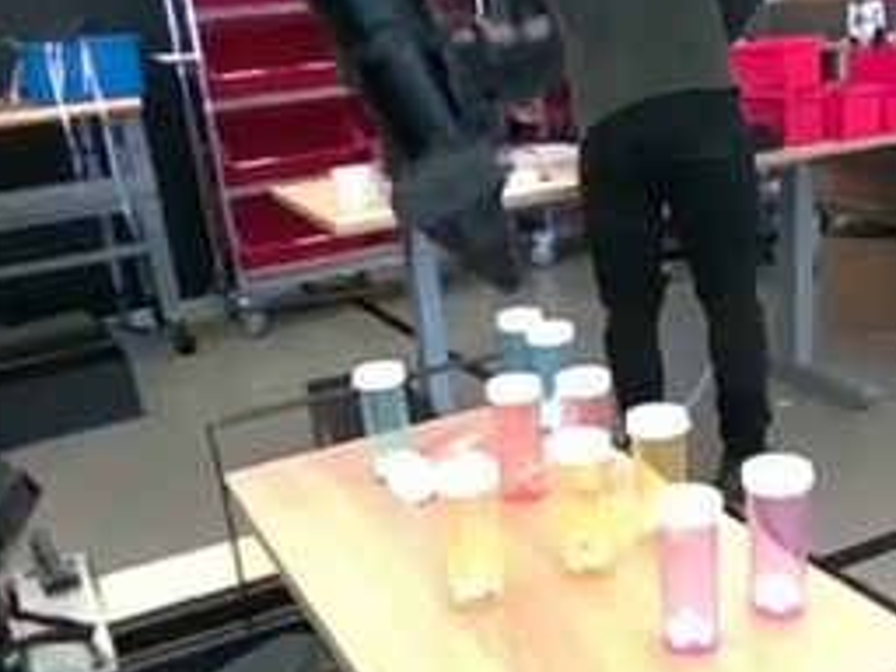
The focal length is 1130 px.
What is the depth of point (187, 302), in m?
4.444
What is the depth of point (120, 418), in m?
3.735
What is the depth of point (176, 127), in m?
4.194
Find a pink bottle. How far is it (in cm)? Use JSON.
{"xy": [778, 474], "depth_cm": 43.3}
